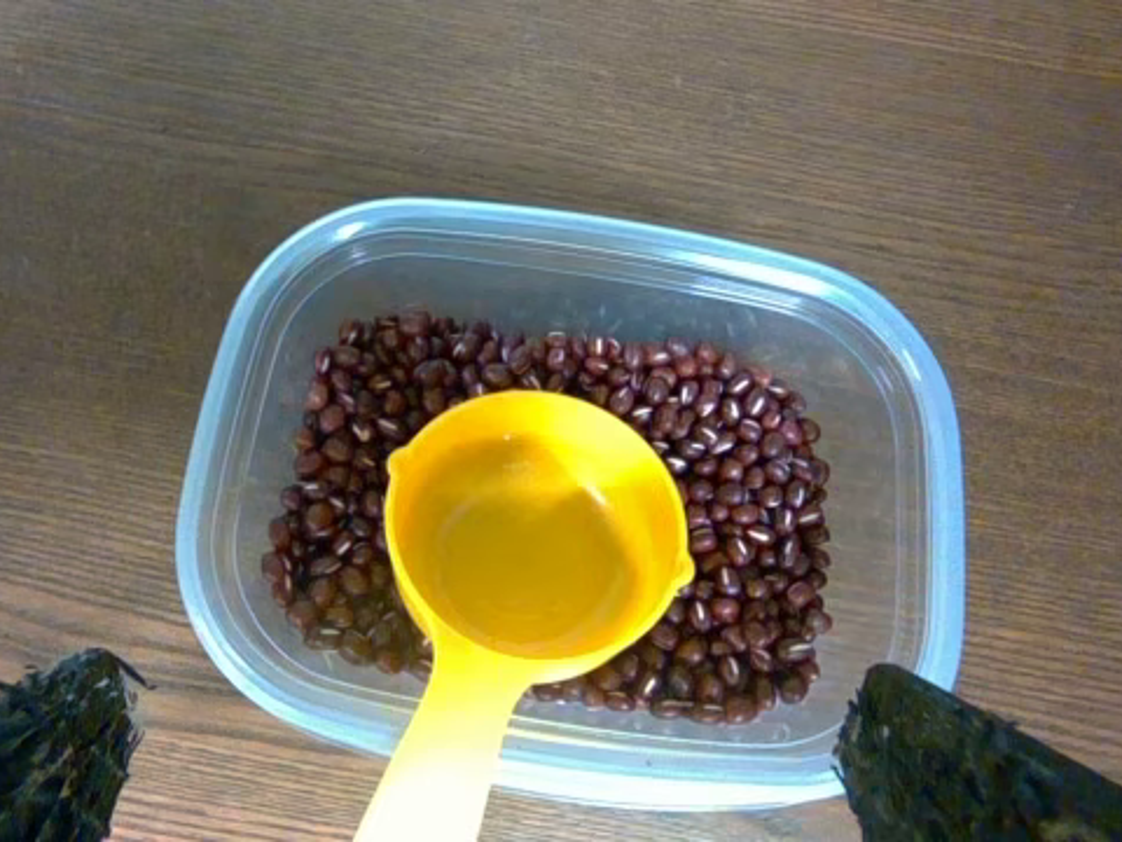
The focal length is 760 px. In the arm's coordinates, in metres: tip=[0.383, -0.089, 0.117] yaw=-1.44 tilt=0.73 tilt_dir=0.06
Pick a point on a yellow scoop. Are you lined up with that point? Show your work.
Yellow scoop: at (531, 511)
Where the gripper would land if lowered vertically: (477, 683)
Offset right in the picture ≈ 0.013 m
Offset up in the picture ≈ 0.038 m
Picture right, in the arm's axes = (cos(yaw), sin(yaw)) = (cos(-1.44), sin(-1.44)) = (0.130, -0.991)
Picture up, in the arm's axes = (-sin(yaw), cos(yaw)) = (0.991, 0.130)
Move = offset right * picture right + offset up * picture up = 0.013 * (0.130, -0.991) + 0.038 * (0.991, 0.130) = (0.039, -0.008) m
New position = tip + move = (0.383, -0.089) + (0.039, -0.008) = (0.422, -0.097) m
Distance to move = sqrt(0.039^2 + (-0.008)^2) = 0.040 m
Lined up (within 0.02 m)? 0.040 >= 0.02, so no
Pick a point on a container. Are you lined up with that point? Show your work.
Container: at (536, 270)
Where the gripper would land if lowered vertically: (477, 683)
Offset right in the picture ≈ 0.013 m
Offset up in the picture ≈ 0.092 m
Picture right, in the arm's axes = (cos(yaw), sin(yaw)) = (cos(-1.44), sin(-1.44)) = (0.130, -0.991)
Picture up, in the arm's axes = (-sin(yaw), cos(yaw)) = (0.991, 0.130)
Move = offset right * picture right + offset up * picture up = 0.013 * (0.130, -0.991) + 0.092 * (0.991, 0.130) = (0.093, -0.001) m
New position = tip + move = (0.383, -0.089) + (0.093, -0.001) = (0.476, -0.090) m
Distance to move = sqrt(0.093^2 + (-0.001)^2) = 0.093 m
Lined up (within 0.02 m)? 0.093 >= 0.02, so no
